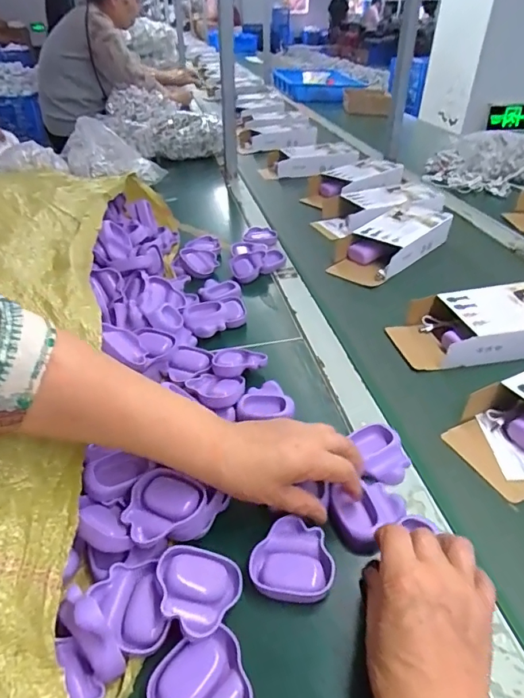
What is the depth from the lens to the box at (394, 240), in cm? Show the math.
Edges: (344, 280), (447, 212)
Real size across the view ≈ 21.5 cm
Size in pixels = √((447 - 344)² + (280 - 212)²) = 123 px
Focal length ≈ 460 px
Depth = focal length · real size / size in pixels = 460 · 21.5 / 123 = 80.4 cm
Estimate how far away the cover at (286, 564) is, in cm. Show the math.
Edges: (291, 515), (291, 603)
Real size across the view ≈ 7.0 cm
Size in pixels = 603 - 515 = 88 px
Depth = focal length · real size / size in pixels = 460 · 7.0 / 88 = 36.6 cm
